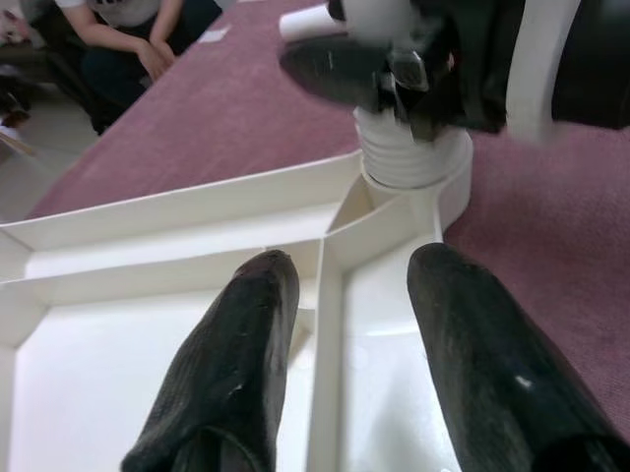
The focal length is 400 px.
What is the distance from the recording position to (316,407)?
16.7 centimetres

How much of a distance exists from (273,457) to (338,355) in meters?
0.140

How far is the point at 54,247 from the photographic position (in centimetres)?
35.3

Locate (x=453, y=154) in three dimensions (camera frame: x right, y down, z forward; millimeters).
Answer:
(69, -43, 205)

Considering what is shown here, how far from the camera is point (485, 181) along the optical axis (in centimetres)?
24.7

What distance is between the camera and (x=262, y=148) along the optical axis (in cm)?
36.4

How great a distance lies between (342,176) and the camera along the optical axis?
0.839 feet

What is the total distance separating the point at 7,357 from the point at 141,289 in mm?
114

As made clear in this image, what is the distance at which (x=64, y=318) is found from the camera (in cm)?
30.2

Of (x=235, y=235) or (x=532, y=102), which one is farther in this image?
(x=235, y=235)

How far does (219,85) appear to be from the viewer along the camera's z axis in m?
0.481

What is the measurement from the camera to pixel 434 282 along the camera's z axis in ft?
0.270

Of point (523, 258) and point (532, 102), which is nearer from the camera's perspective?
point (532, 102)

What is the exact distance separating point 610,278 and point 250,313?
0.635ft

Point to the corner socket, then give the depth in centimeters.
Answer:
[409,162], 19.9 centimeters

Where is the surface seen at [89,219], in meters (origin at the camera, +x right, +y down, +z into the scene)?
(-0.185, -0.016, 0.319)

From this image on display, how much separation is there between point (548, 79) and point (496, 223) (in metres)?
0.125

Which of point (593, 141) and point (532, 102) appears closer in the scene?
point (532, 102)
